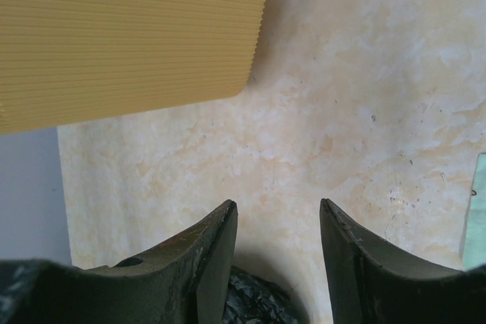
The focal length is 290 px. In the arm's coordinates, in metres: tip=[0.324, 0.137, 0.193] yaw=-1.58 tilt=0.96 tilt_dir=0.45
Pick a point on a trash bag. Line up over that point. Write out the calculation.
Trash bag: pixel (258, 303)
Where the gripper would land: (372, 177)
Error right in the image: about -0.120 m
Error up in the image: about -0.152 m
Image right, in the arm's axes = (cos(yaw), sin(yaw)) = (cos(-1.58), sin(-1.58)) = (-0.009, -1.000)
Image up, in the arm's axes = (-sin(yaw), cos(yaw)) = (1.000, -0.009)
Move = error right * image right + error up * image up = -0.120 * (-0.009, -1.000) + (-0.152) * (1.000, -0.009) = (-0.151, 0.121) m
New position = tip + move = (0.324, 0.137) + (-0.151, 0.121) = (0.173, 0.258) m
Length of the move = sqrt((-0.151)^2 + 0.121^2) = 0.193 m
Lined up already (within 0.02 m)? 0.193 >= 0.02, so no
